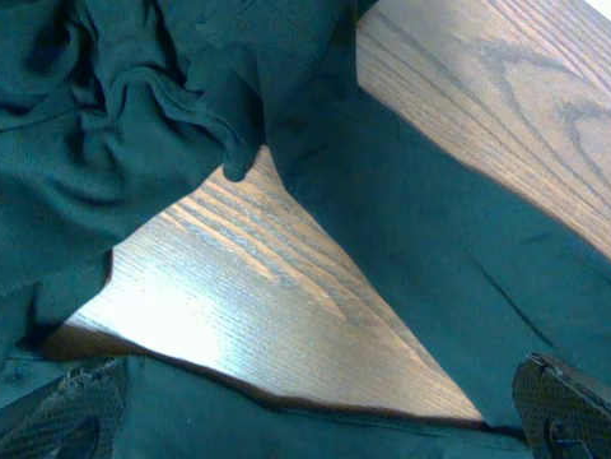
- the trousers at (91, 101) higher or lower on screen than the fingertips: higher
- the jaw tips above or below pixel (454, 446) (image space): above
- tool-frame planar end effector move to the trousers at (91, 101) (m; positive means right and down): -0.147, -0.030
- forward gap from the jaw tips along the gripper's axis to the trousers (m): 0.200
